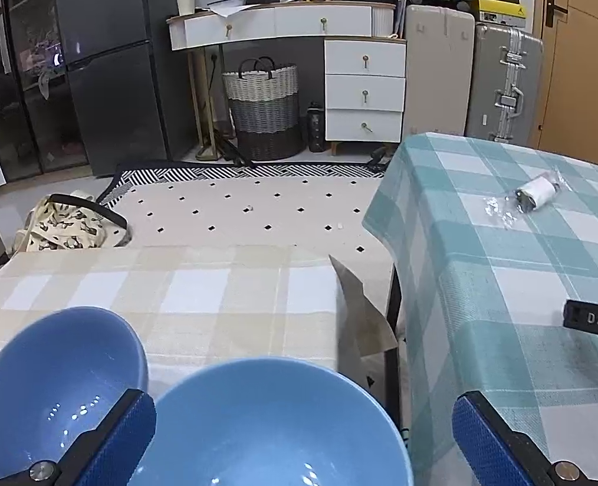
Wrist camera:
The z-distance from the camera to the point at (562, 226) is 36.0cm.
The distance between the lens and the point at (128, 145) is 161.8cm.
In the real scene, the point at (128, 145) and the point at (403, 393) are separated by 163.6cm, point to point.
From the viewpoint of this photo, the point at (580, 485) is 4.8cm away.
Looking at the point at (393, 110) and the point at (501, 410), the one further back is the point at (393, 110).
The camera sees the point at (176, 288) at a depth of 42.2cm.
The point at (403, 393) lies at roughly 65.4cm from the camera.
